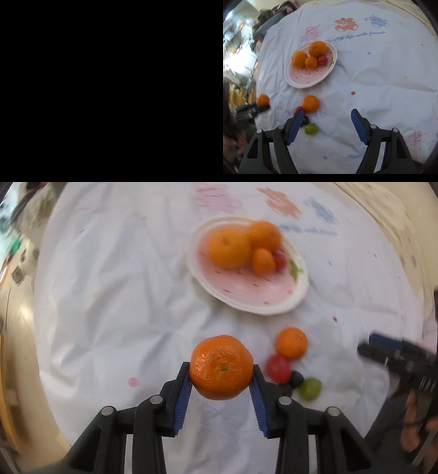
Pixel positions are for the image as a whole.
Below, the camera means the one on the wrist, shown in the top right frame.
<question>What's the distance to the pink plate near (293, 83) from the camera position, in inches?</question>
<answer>Roughly 9.7 in.</answer>
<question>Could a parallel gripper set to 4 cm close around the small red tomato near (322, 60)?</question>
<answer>Yes.</answer>
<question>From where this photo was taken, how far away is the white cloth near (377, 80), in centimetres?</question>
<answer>Roughly 18.0 cm.</answer>
